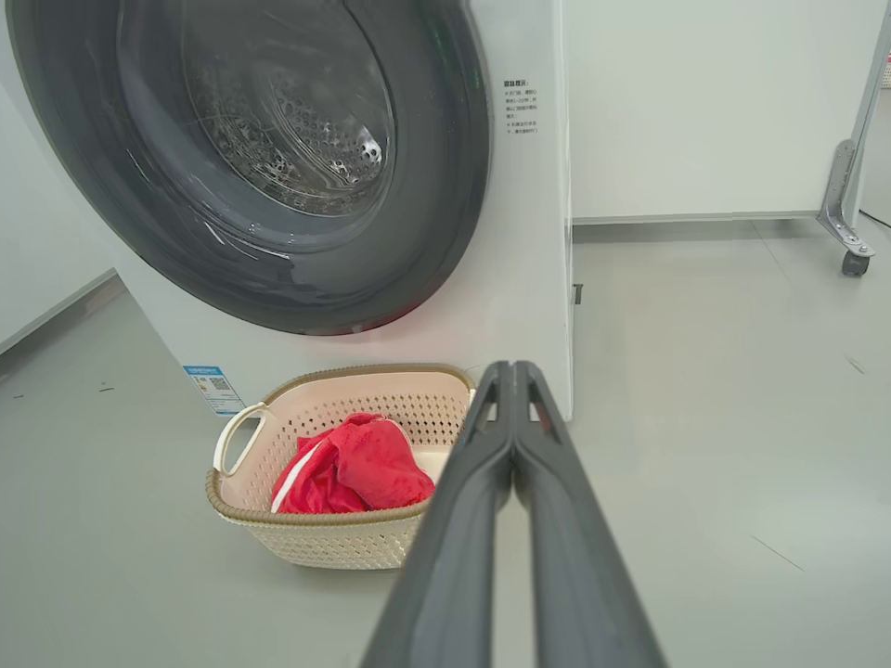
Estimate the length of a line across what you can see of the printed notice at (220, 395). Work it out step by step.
True size ≈ 9.3 cm
Endpoints: (200, 366), (234, 415)
Size in pixels = sqrt((234 - 200)^2 + (415 - 366)^2) = 60 px
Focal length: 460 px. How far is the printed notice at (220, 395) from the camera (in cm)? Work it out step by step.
Distance from the camera = focal length * true size / size in pixels = 460 * 9.3 / 60 = 71.3 cm
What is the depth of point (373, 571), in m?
0.51
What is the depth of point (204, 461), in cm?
67.6
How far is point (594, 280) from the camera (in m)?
0.98
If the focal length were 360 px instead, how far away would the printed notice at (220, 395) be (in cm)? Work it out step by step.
Distance from the camera = focal length * true size / size in pixels = 360 * 9.3 / 60 = 55.8 cm
